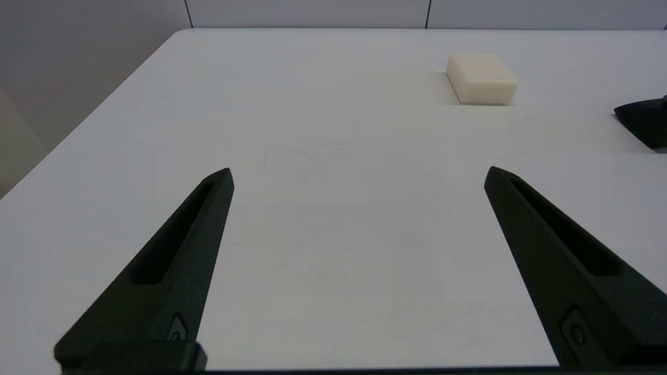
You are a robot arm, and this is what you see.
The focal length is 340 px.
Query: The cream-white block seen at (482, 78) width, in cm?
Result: 7.6
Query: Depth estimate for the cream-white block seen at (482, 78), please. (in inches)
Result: 14.6
